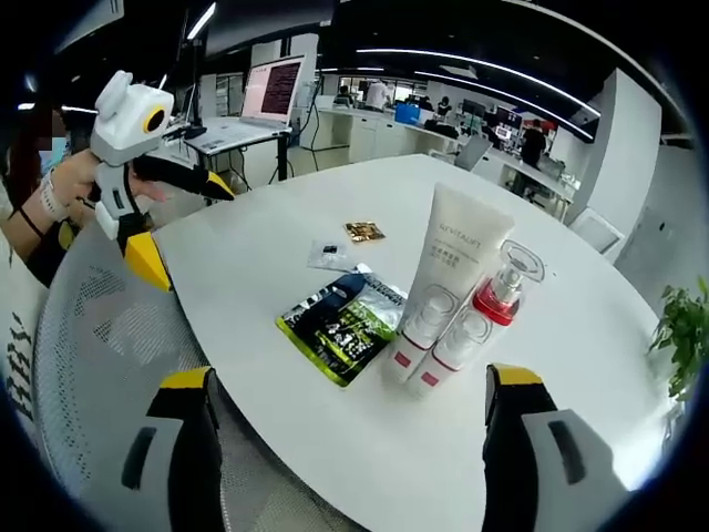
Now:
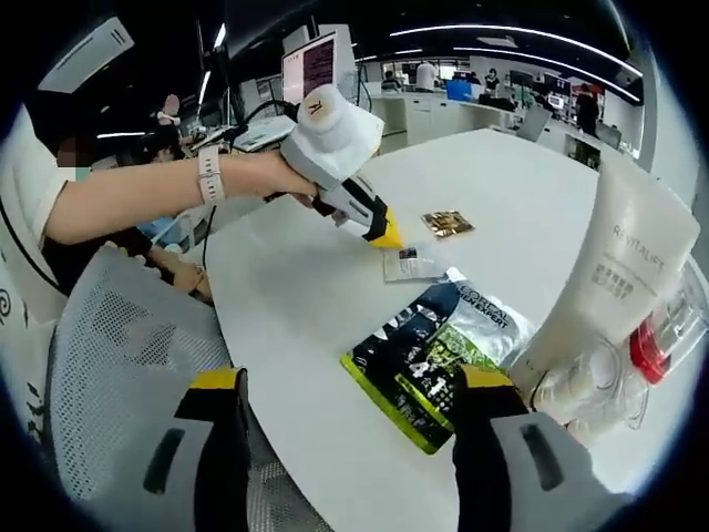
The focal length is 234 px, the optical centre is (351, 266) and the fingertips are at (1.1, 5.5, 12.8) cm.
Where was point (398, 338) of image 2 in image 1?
[317, 308]
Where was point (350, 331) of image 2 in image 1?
[281, 301]
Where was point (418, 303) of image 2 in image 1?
[333, 285]
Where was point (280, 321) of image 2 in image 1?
[228, 293]
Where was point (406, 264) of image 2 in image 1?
[325, 257]
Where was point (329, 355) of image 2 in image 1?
[266, 317]
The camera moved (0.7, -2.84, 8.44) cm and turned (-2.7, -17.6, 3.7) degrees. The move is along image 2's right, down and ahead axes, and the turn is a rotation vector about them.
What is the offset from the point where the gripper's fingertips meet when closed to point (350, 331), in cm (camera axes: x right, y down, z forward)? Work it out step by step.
In image 1: (281, 301)
Lens distortion: small
Corrected for the turn = (281, 301) rotated by (2.7, 17.6, -3.7) degrees = (357, 291)
Shift in y = 291 - 331 = -40 px
Pixels from centre = 291 - 266 = 25 px
Depth = (focal length * move down - pixels from centre * move ahead) / shift = (234 * (-2.84) - 25 * 8.44) / (-40) = (-664.56 - 211) / (-40) = -875.56 / (-40) = 21.9 cm
Right of the camera ~ 0.0 cm
Down from the camera ~ 6.3 cm
From the fingertips = (right, down, depth) - fingertips = (0.0, 6.3, 21.9) - (1.1, 5.5, 12.8) = (-1.1, 0.8, 9.1) cm
Between the fingers? no
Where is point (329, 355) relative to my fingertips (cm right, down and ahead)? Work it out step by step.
In image 1: (266, 317)
Lens distortion: small
Corrected for the turn = (266, 317) rotated by (2.7, 17.6, -3.7) degrees = (345, 306)
Shift in y = 306 - 355 = -49 px
Pixels from centre = 306 - 266 = 40 px
Depth = (focal length * move down - pixels from centre * move ahead) / shift = (234 * (-2.84) - 40 * 8.44) / (-49) = (-664.56 - 337.6) / (-49) = -1002.16 / (-49) = 20.5 cm
Right of the camera ~ -2.0 cm
Down from the camera ~ 8.1 cm
From the fingertips = (right, down, depth) - fingertips = (-2.0, 8.1, 20.5) - (1.1, 5.5, 12.8) = (-3.1, 2.6, 7.7) cm
Between the fingers? no
